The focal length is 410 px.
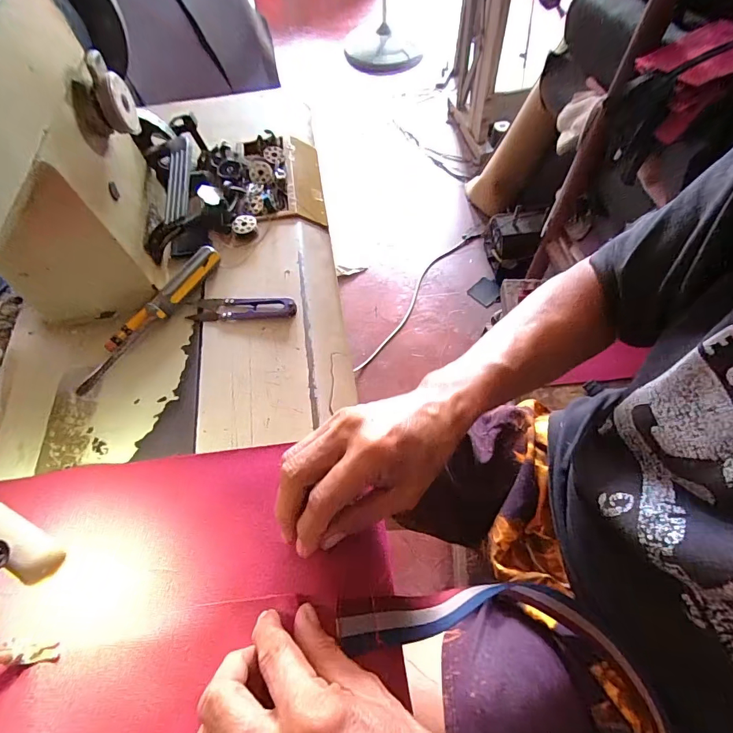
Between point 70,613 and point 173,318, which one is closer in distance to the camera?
point 70,613

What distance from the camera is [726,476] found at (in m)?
0.23

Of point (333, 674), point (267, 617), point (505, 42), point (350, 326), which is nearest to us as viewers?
point (333, 674)

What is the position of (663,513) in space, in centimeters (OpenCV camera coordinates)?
(19.1, 9.5, 26.0)

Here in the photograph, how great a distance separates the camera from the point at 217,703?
0.604 ft

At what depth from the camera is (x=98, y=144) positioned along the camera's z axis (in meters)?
0.33

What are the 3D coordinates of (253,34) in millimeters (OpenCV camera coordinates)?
(-323, -948, 1158)

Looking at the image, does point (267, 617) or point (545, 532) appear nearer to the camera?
point (267, 617)

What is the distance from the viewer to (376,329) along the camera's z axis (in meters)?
1.28

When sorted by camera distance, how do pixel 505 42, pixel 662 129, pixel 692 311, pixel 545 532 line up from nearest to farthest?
pixel 692 311 < pixel 545 532 < pixel 662 129 < pixel 505 42

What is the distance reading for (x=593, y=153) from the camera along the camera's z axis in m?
0.75

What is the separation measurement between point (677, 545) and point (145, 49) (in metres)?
1.57

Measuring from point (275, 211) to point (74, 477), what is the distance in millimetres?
308

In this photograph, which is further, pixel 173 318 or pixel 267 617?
pixel 173 318

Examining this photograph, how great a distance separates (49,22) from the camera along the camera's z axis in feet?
0.94

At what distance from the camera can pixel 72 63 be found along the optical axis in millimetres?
305

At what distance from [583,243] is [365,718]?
0.97 metres

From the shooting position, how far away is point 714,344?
24.0 cm

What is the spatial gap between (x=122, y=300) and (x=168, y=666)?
0.962 feet

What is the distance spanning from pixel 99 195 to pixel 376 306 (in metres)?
1.03

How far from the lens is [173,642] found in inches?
9.58

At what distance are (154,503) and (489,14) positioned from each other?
5.599 ft

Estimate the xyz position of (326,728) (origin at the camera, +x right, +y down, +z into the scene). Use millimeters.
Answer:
(-17, 149, 167)
